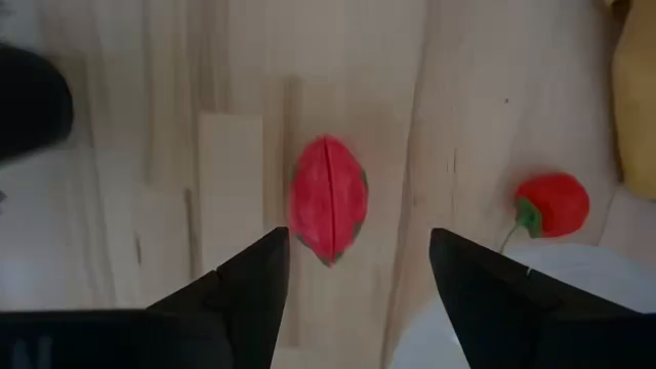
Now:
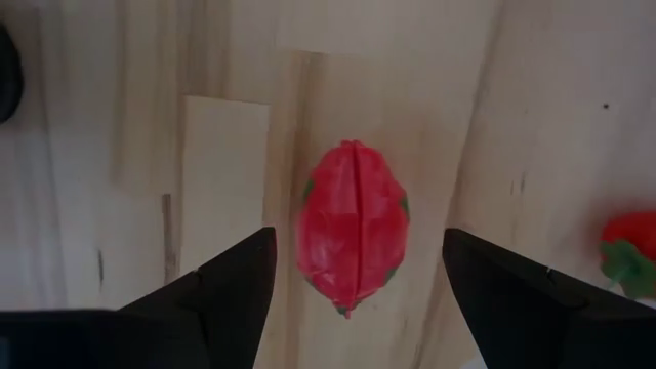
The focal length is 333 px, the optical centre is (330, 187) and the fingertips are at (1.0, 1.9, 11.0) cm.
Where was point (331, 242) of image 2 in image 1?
[313, 211]
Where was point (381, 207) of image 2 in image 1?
[346, 183]
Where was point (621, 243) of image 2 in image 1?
[522, 199]
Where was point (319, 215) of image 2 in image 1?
[303, 194]
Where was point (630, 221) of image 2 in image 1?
[534, 184]
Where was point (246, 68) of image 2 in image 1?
[244, 89]
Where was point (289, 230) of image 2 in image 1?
[283, 206]
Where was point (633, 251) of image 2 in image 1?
[530, 204]
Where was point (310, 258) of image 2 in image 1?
[299, 221]
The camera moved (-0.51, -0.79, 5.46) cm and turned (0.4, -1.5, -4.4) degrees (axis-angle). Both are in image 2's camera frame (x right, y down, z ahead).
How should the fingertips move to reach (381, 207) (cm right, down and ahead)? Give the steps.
Match in image 1: (346, 183)
Lens distortion: small
With the camera's turn undone = (346, 183) rotated by (-0.4, 1.5, 4.4) degrees = (355, 187)
Shift in x = 355 - 381 = -26 px
Pixels from centre = 355 - 330 = 25 px
Depth = (focal length * move right - pixels from centre * move ahead) / shift = (333 * (-0.51) - 25 * 5.46) / (-26) = (-169.83 - 136.5) / (-26) = -306.33 / (-26) = 11.8 cm
Right of the camera = (x - centre x) * depth / focal length = (381 - 330) * 11.8 / 333 = 1.8 cm
Down from the camera = (y - centre y) * depth / focal length = (207 - 187) * 11.8 / 333 = 0.7 cm
From the fingertips = (right, down, depth) - fingertips = (1.8, 0.7, 11.8) - (1.0, 1.9, 11.0) = (0.8, -1.2, 0.8) cm
If I closed now, would that point be between the fingertips? maybe
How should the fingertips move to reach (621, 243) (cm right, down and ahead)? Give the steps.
Match in image 1: (522, 199)
Lens distortion: small
With the camera's turn undone = (522, 199) rotated by (-0.4, 1.5, 4.4) degrees = (532, 217)
Shift in x = 532 - 621 = -89 px
Pixels from centre = 532 - 330 = 202 px
Depth = (focal length * move right - pixels from centre * move ahead) / shift = (333 * (-0.51) - 202 * 5.46) / (-89) = (-169.83 - 1102.92) / (-89) = -1272.75 / (-89) = 14.3 cm
Right of the camera: about 12.7 cm
Down from the camera: about 2.4 cm
From the fingertips = (right, down, depth) - fingertips = (12.7, 2.4, 14.3) - (1.0, 1.9, 11.0) = (11.7, 0.5, 3.3) cm
If I closed now, would that point be between the fingertips? no
